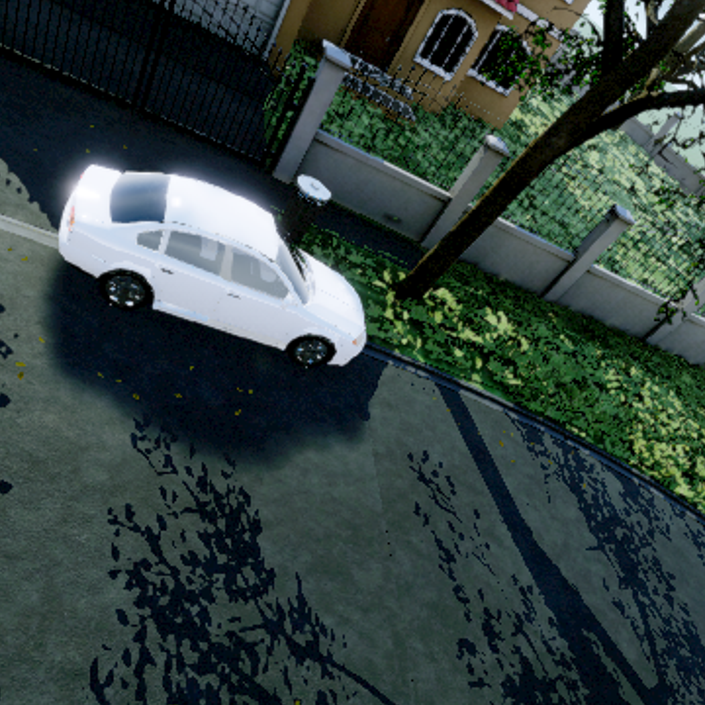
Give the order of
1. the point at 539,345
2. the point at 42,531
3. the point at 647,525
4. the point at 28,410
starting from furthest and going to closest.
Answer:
the point at 539,345
the point at 647,525
the point at 28,410
the point at 42,531

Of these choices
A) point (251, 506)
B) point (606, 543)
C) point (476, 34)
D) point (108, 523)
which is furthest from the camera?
point (476, 34)

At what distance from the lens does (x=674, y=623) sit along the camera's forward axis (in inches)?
387

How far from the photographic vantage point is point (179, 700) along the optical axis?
523 centimetres

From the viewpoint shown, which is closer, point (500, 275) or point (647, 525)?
point (647, 525)

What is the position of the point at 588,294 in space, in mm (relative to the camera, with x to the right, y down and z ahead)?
(5877, -1302, 16570)

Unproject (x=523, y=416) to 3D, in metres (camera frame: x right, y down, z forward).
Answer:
(3.21, 1.28, 12.02)

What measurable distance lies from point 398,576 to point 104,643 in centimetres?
368

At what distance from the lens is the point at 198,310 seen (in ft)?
28.5

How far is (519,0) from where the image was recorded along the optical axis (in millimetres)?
21818

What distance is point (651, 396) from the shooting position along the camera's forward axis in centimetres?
1537

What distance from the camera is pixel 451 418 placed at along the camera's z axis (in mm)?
10693

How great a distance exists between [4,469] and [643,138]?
39.4 metres

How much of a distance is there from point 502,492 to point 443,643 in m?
3.26

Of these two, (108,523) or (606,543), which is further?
(606,543)

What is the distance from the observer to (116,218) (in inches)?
318

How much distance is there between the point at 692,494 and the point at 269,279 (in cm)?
958

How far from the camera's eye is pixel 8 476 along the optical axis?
5.94m

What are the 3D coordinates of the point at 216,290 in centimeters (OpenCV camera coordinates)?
(-183, -77, 849)

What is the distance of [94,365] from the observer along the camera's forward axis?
7.55m

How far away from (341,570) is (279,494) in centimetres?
121

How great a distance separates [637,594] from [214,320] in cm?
787

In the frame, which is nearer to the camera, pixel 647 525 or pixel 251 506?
pixel 251 506
